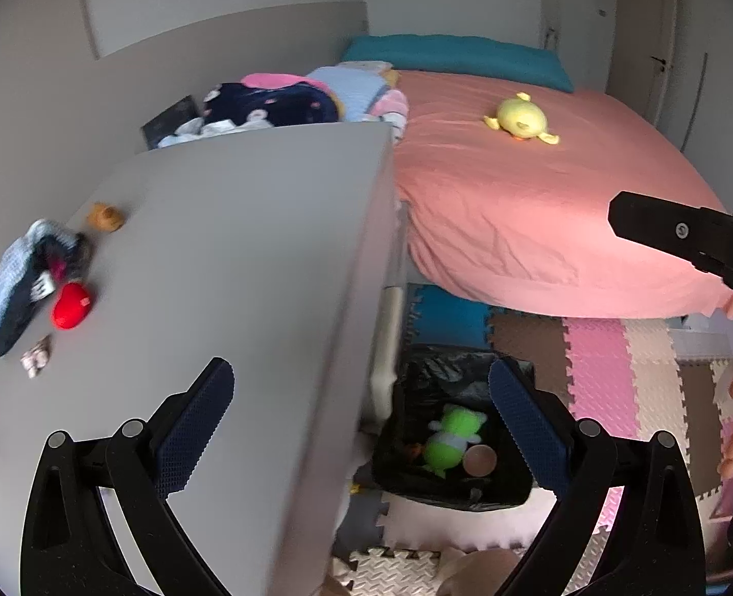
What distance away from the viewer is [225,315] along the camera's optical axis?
0.193 meters

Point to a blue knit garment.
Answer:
(19, 282)

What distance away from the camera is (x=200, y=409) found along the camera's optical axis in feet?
0.269

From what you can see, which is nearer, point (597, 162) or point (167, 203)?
point (167, 203)

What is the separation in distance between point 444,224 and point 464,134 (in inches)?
14.55

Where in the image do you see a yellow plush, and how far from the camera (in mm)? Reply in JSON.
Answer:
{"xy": [520, 118], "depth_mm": 827}

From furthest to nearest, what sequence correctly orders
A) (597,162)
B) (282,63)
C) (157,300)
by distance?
(282,63), (597,162), (157,300)

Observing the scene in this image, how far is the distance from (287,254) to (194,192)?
0.569 ft

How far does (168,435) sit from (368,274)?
22.4 centimetres

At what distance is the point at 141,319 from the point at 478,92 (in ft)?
5.133

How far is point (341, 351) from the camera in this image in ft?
0.631

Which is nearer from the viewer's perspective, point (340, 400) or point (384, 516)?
point (340, 400)

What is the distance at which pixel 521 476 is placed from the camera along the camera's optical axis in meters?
0.554

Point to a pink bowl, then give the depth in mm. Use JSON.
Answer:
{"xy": [479, 461], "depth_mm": 700}

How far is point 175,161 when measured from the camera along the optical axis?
0.366 m

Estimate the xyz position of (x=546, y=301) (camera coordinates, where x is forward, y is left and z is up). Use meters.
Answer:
(0.902, -0.580, -0.018)

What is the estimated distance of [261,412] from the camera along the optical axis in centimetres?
15.3

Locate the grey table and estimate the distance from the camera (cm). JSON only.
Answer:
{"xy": [239, 282], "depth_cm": 21.0}

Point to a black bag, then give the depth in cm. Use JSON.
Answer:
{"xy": [464, 491], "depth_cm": 59.5}

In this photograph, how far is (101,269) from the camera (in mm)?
238

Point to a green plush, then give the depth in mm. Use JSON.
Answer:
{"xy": [451, 438], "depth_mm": 737}

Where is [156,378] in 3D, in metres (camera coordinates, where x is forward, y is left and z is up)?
(0.166, 0.135, -0.054)

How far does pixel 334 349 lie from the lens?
0.180 m
